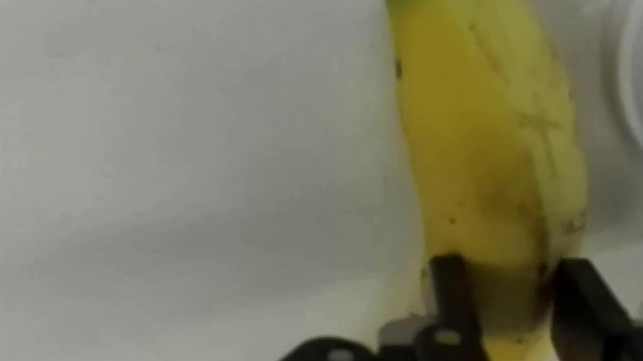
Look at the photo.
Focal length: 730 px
Between pixel (588,47) and pixel (391,176), the one more in the foreground is pixel (588,47).
Seen from the camera, pixel (296,83) lies at a depth of 0.18 m.
Seen from the camera, of pixel (60,174) and pixel (438,29) the further one is pixel (60,174).
Pixel (191,302) is at a depth of 0.22 m.
Pixel (178,7) appears at a camera distance of 0.17 m.
